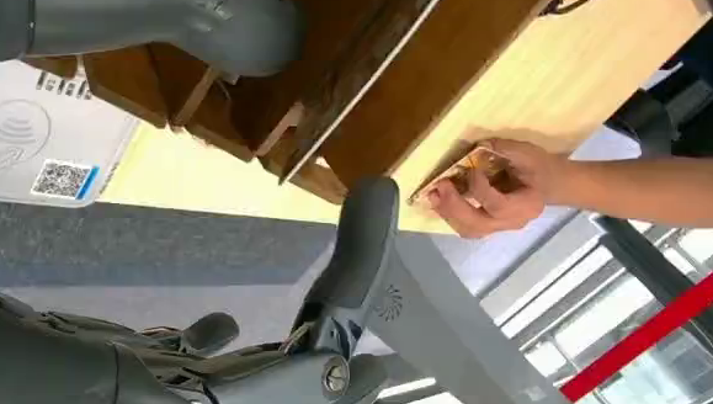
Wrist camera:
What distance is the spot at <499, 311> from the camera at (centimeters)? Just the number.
345.7
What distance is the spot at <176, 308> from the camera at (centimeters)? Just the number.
197.5
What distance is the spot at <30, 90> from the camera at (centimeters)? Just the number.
19.5
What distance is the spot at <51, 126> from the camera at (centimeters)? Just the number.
21.2
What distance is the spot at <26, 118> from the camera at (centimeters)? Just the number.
20.3
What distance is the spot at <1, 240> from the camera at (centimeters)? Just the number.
127.8
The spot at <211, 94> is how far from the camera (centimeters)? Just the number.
15.8
